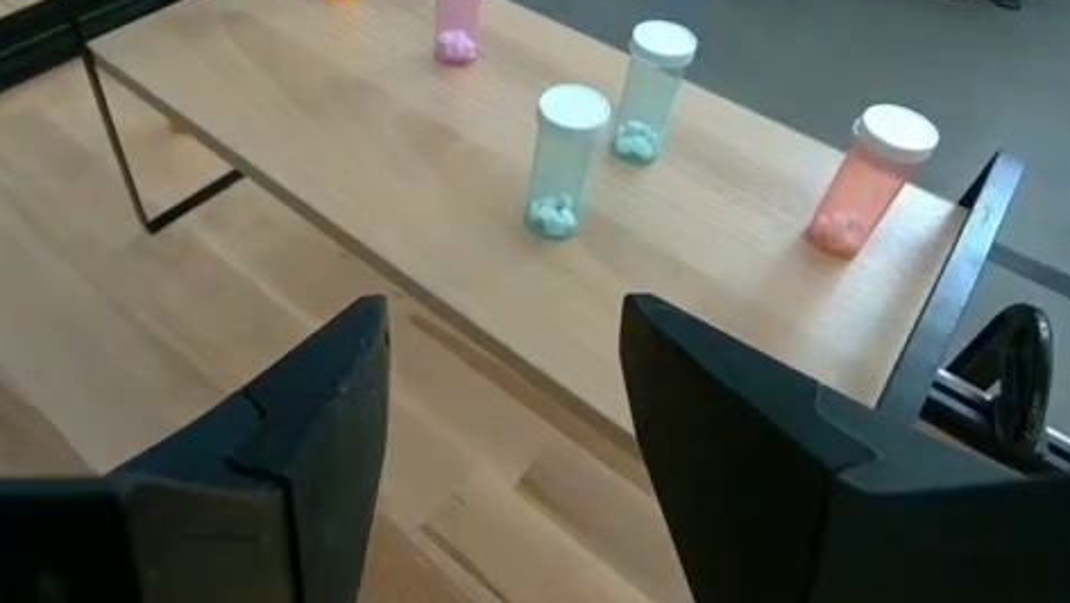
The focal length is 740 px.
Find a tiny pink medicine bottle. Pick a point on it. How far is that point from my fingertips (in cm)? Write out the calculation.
Where the fingertips would meet: at (519, 321), depth ≈ 10.9 cm
Tiny pink medicine bottle: at (894, 143), depth ≈ 26.6 cm
Ahead = object depth − fingertip depth = 26.6 − 10.9 = 15.7 cm
Right of the fingertips ≈ 15.2 cm
Down from the fingertips ≈ -3.8 cm
Straight-line distance = √(ahead² + right² + down²) = √(15.7² + 15.2² + (-3.8)²) = 22.2 cm
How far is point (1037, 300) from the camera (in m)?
1.56
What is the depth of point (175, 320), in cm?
45.0
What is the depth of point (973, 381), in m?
0.44
